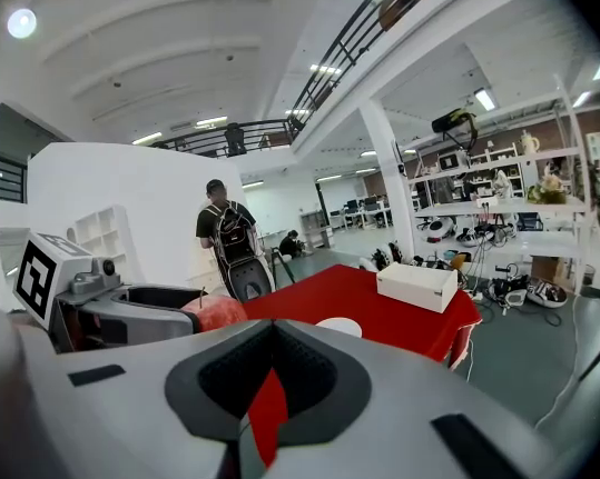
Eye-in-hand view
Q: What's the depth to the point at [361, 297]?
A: 0.63 m
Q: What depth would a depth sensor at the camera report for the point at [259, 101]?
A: 4.86 m
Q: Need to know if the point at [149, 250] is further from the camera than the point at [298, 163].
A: no
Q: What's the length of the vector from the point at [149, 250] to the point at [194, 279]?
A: 0.89 m
